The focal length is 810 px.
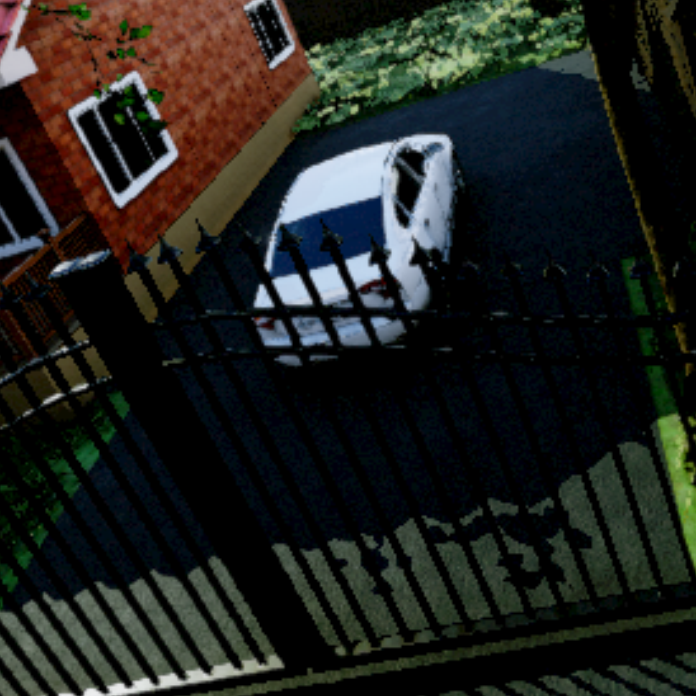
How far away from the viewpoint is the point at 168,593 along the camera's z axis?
265 inches

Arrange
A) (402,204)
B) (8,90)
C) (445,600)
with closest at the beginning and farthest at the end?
(445,600), (402,204), (8,90)

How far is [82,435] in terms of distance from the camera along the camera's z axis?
367 inches

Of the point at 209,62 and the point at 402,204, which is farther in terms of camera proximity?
the point at 209,62

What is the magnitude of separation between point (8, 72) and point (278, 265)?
379 centimetres

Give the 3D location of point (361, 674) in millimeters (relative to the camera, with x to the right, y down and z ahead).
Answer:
(135, 1873, 5396)

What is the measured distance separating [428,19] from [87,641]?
67.9 ft

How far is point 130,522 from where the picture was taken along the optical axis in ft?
25.0

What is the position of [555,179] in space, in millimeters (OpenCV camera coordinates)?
(2651, -2183, 9908)

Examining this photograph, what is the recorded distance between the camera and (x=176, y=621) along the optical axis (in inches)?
215

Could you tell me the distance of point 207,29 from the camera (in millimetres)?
14243

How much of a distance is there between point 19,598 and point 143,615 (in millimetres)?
2447

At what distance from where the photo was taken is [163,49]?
12.7 metres

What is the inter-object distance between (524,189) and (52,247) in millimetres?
5665

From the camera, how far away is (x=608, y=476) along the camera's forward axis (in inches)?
223

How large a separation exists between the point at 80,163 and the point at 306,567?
7163 mm

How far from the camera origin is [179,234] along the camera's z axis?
39.9 feet

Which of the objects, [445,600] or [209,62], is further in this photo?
[209,62]

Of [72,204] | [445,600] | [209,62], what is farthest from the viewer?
[209,62]

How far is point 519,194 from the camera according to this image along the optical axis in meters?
9.95

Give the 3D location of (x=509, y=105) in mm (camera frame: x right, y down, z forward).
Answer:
(2778, -4205, 13223)

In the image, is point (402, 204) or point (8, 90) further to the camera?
point (8, 90)

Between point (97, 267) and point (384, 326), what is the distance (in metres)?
3.72
